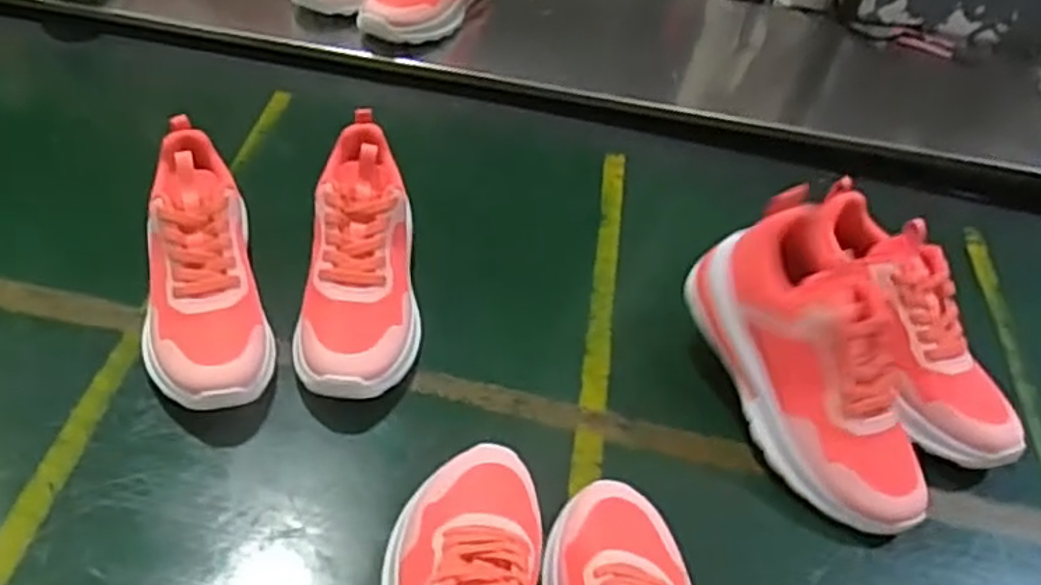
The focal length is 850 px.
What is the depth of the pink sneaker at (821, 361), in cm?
60.6
